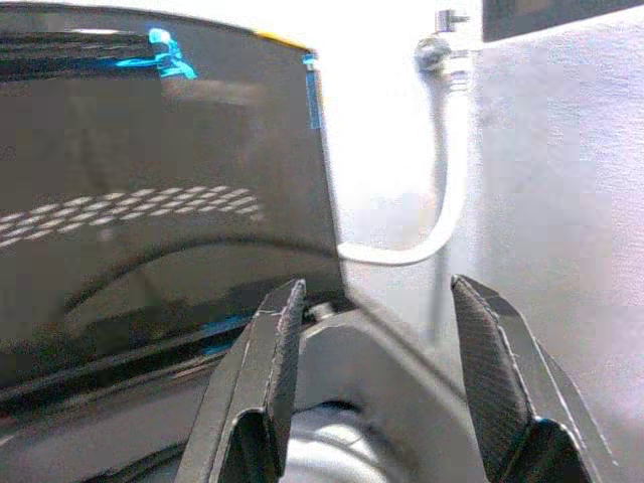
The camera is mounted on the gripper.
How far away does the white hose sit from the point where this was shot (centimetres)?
63.7
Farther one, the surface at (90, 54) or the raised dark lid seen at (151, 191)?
raised dark lid seen at (151, 191)
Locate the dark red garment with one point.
No dark red garment in this image.
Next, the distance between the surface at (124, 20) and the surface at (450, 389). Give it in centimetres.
38.3
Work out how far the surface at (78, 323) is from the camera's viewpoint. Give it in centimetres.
31.5
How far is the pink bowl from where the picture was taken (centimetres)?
Not in frame.
